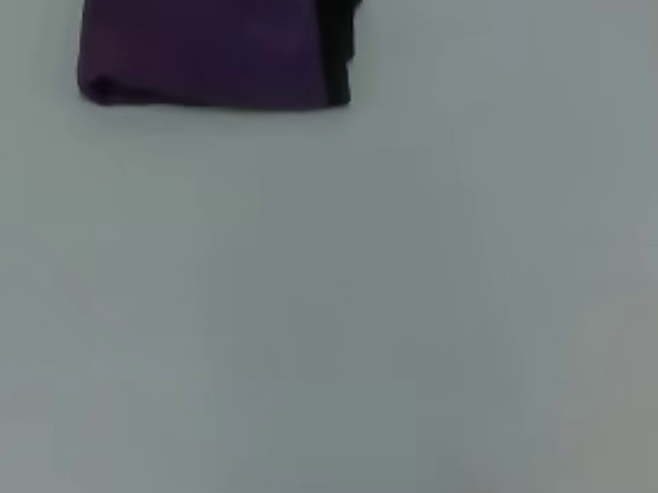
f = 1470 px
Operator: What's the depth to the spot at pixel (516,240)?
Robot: 571 mm
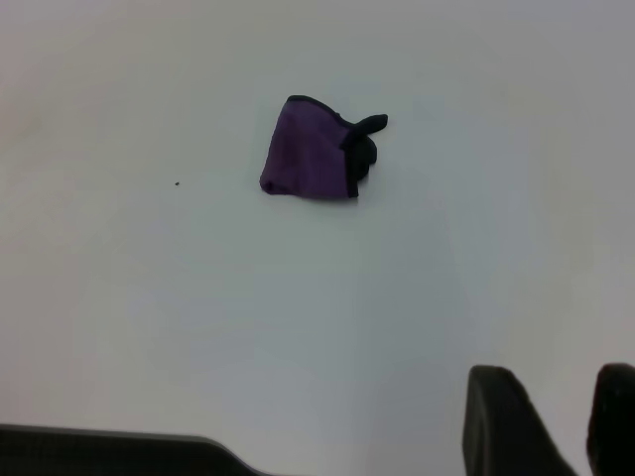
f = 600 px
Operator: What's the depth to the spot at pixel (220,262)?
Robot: 562 mm
